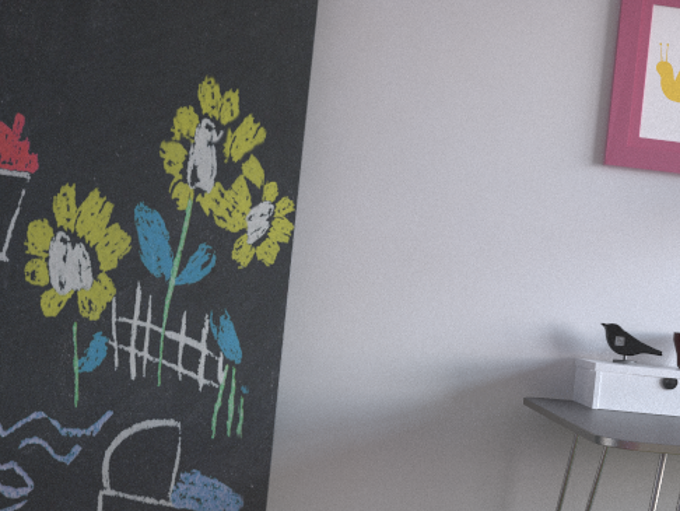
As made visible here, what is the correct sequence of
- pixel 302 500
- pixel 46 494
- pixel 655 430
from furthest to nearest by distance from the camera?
pixel 302 500 > pixel 46 494 > pixel 655 430

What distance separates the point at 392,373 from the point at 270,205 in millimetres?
457

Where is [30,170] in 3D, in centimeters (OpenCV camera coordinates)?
(-62, -17, 259)

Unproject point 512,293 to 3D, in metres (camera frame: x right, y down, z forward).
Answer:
(0.38, 0.08, 2.72)

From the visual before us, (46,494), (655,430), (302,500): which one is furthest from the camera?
(302,500)

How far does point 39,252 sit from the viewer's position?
2568mm

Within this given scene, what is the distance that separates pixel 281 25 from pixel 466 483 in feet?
3.48

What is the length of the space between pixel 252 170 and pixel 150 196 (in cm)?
21

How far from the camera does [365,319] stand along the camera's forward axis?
271 centimetres

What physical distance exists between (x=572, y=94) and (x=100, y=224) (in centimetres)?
105

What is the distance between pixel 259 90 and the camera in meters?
2.62

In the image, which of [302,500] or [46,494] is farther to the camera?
[302,500]

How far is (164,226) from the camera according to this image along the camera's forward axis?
8.47 ft

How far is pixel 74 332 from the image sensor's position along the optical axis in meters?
2.55

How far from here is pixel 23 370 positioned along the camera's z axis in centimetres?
254

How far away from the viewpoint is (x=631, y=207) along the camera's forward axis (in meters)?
2.73

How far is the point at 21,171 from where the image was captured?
2.59m

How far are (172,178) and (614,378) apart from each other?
998mm

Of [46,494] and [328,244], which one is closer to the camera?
[46,494]

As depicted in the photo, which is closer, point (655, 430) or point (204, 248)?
point (655, 430)

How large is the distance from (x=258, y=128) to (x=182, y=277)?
346mm

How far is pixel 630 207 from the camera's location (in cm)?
273

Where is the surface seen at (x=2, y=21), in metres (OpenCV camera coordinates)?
(-0.68, -0.47, 2.62)
